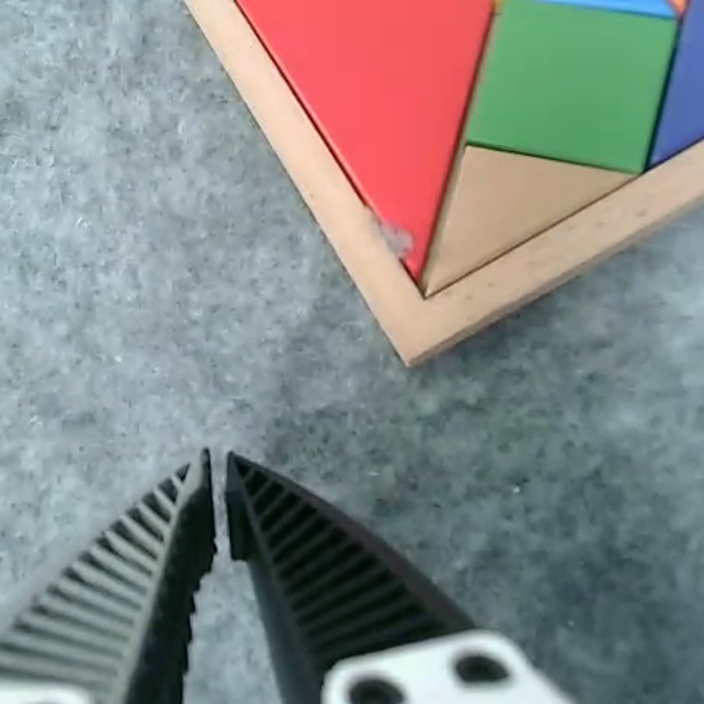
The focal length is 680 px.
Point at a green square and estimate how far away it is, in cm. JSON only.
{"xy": [574, 76], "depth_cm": 14.4}
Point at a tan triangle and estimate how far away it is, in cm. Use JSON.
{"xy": [506, 197], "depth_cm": 14.2}
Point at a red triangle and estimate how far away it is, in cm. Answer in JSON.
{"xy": [379, 71], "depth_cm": 15.4}
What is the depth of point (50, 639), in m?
0.084
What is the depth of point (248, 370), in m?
0.156
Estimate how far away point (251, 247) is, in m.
0.163
